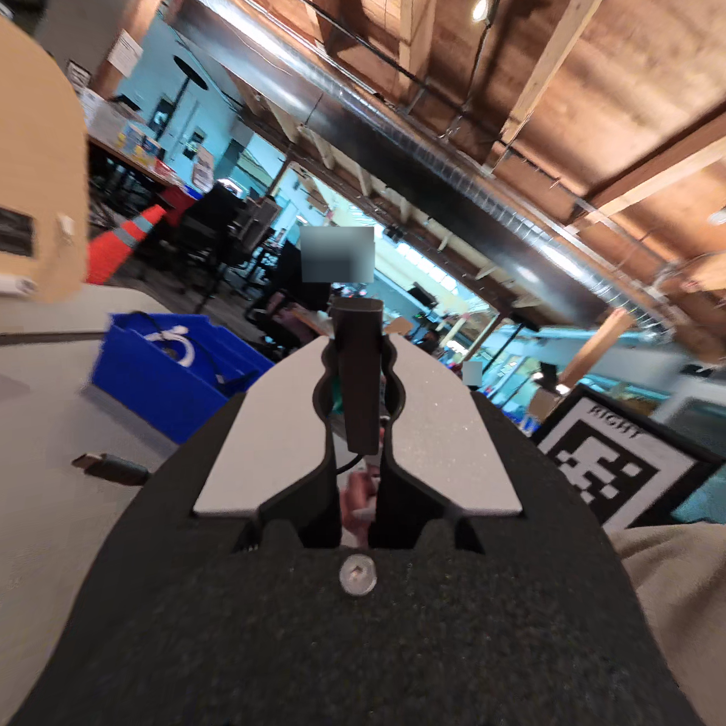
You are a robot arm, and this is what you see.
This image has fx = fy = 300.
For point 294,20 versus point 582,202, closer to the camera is point 582,202.
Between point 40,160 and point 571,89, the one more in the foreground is point 40,160.
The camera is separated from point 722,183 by 2.53 metres.
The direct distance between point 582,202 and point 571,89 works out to 0.93 metres.
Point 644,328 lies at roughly 3.58 metres from the camera.
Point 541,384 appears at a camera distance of 2.59 metres.
